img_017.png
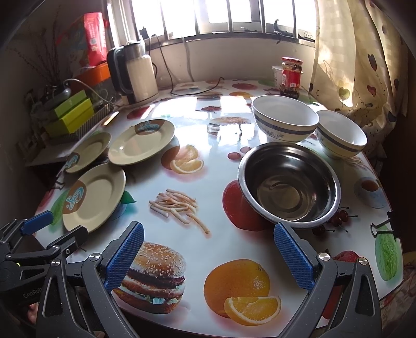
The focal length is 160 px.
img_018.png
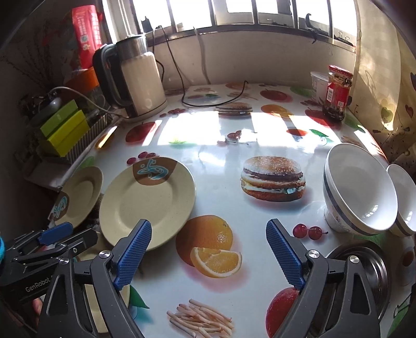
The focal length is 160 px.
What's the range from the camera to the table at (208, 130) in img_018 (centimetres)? approximately 30.5 cm
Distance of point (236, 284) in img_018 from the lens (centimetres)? approximately 13.3 cm
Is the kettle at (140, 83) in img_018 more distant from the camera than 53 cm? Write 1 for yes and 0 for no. 0
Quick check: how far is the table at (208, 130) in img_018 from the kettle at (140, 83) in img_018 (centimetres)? approximately 22.4 cm
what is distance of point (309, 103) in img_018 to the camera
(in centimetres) approximately 35.0 cm
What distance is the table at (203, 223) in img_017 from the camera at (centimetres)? approximately 18.2 cm
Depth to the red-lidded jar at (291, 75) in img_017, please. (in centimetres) approximately 35.3 cm
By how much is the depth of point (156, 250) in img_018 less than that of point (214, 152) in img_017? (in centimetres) 9.6 cm
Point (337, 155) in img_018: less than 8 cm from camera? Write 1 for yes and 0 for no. 0
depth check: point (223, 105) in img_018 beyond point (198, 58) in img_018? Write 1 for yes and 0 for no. 0
